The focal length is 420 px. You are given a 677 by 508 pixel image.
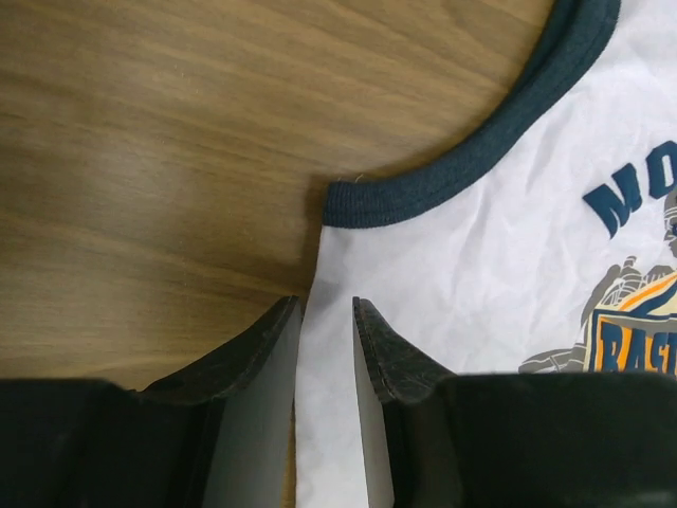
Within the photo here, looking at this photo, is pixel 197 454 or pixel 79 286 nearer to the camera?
pixel 197 454

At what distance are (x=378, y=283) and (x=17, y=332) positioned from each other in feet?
0.433

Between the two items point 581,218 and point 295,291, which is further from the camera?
point 581,218

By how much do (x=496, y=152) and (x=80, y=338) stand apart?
17.6cm

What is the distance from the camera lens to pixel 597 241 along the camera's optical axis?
19.9 cm

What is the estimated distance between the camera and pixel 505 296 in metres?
0.192

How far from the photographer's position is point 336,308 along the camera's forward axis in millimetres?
171

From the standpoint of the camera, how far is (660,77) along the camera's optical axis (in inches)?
7.35

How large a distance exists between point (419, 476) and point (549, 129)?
174 millimetres

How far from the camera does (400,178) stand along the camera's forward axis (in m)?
0.163

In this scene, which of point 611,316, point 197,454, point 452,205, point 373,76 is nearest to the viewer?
point 197,454

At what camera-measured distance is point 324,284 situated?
16.7 cm

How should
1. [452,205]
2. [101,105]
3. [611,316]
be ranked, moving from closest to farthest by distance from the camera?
[101,105] → [452,205] → [611,316]

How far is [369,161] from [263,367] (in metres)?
0.100

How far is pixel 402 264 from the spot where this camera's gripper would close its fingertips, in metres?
0.043

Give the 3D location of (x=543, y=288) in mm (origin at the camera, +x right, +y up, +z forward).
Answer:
(96, -14, 197)

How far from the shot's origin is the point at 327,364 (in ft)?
0.578

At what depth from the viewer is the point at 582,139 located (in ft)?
0.602

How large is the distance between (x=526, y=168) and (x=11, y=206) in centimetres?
19.4

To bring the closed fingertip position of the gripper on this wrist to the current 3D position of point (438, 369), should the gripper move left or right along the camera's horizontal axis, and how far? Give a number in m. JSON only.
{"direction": "right", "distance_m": 0.025}

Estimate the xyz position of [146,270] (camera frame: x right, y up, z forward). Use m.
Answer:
(-0.070, -0.004, 0.147)

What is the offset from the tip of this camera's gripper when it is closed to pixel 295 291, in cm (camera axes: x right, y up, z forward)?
(-1.2, 0.4, 1.5)

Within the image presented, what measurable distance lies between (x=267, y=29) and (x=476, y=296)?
138 mm

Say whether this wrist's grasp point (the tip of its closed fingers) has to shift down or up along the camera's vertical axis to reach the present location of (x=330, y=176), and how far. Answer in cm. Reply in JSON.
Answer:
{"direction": "up", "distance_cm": 4.8}

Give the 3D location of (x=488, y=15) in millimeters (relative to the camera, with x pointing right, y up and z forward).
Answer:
(57, 95, 159)

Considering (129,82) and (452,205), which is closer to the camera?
(129,82)

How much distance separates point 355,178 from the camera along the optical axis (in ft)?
0.526
